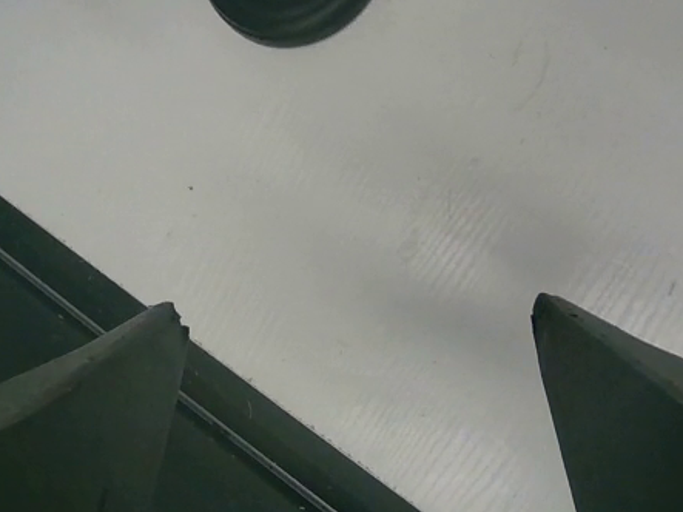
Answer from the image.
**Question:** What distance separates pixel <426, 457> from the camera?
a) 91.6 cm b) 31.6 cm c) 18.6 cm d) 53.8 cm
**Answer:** b

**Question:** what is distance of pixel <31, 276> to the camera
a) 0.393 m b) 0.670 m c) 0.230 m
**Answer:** a

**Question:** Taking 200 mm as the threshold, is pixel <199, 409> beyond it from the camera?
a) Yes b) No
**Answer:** a

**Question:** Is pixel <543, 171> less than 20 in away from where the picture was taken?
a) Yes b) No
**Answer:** a

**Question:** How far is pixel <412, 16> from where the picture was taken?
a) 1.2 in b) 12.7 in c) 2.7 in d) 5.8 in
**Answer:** b

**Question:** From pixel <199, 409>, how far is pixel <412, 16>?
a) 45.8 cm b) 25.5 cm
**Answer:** b

